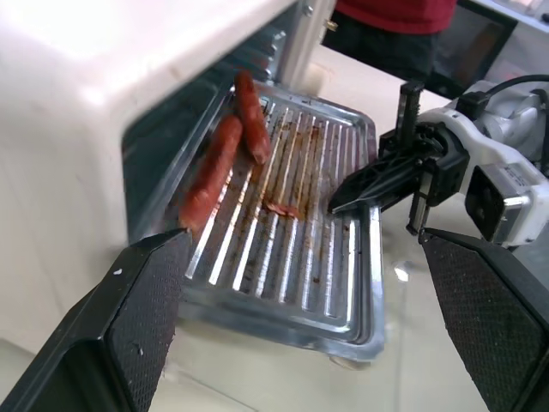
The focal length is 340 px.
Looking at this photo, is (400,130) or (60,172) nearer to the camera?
(60,172)

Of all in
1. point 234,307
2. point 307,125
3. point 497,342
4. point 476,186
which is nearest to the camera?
point 497,342

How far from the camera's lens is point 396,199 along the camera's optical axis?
0.239 meters

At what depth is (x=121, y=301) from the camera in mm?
63

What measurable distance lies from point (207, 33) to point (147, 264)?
7.1 centimetres

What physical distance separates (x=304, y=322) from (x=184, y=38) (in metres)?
0.137

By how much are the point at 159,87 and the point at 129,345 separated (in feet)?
0.198

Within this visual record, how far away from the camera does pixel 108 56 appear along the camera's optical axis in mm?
77

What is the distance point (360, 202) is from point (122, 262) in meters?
0.175

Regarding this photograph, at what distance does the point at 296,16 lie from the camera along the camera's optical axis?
10.53 inches

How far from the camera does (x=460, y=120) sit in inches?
9.17

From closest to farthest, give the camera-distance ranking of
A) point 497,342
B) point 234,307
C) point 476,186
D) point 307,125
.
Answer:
point 497,342
point 234,307
point 476,186
point 307,125

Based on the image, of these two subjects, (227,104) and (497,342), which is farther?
(227,104)

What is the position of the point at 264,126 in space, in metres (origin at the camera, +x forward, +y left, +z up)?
(0.251, 0.007, 0.060)

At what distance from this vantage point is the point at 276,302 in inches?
6.96

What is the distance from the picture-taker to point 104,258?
94 mm

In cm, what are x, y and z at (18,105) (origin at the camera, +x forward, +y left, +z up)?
(6.8, 5.2, 2.1)

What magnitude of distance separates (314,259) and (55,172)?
0.491 ft

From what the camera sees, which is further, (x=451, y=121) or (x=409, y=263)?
(x=409, y=263)

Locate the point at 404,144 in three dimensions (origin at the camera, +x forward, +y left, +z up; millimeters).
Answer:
(241, -93, 45)

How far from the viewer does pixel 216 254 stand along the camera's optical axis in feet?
0.615

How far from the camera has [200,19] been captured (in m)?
0.105

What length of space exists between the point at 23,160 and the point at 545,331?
10.9 centimetres
